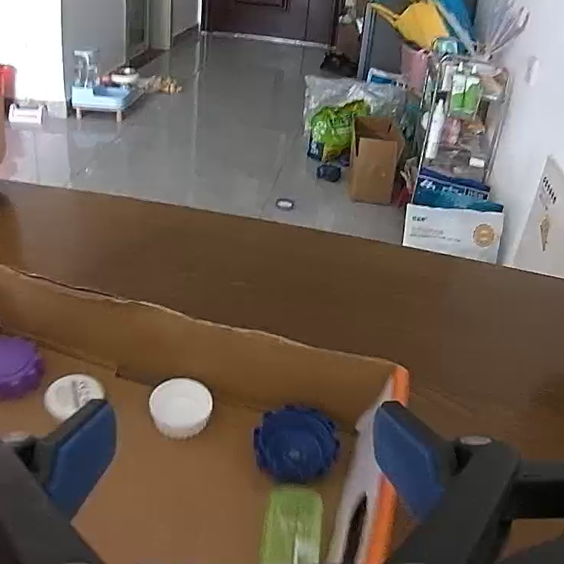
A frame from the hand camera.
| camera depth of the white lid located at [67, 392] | 36.2 centimeters. |
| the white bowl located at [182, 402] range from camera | 35.7 centimeters. |
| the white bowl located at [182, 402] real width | 4.0 centimeters. |
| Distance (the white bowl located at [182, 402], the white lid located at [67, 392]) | 7.9 centimeters. |
